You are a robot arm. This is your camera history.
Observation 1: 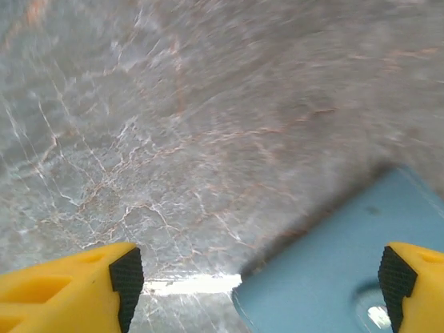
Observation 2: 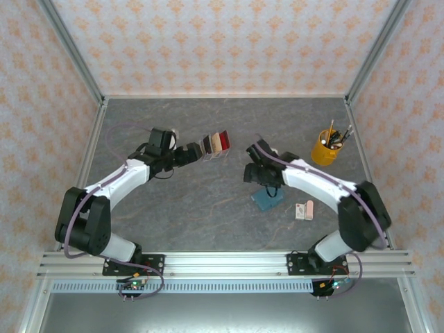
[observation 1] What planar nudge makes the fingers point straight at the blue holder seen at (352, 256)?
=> 42 mm right and 38 mm down to line up with the blue holder seen at (352, 256).
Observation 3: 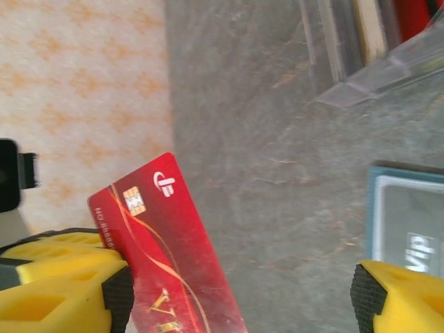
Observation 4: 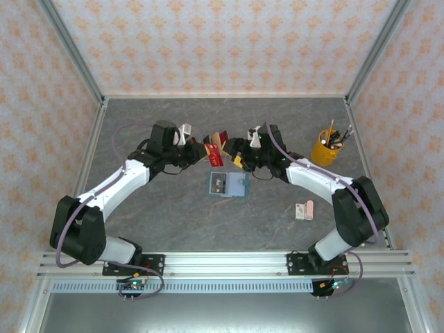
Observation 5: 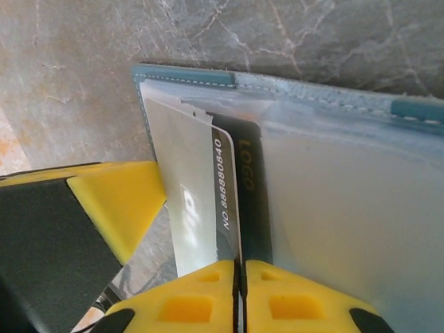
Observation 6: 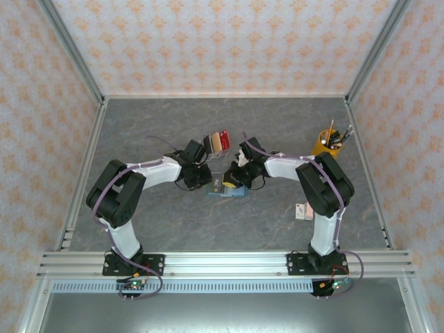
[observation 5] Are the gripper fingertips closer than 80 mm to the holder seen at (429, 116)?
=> yes
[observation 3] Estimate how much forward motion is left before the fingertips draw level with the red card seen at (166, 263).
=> Estimated 23 mm.
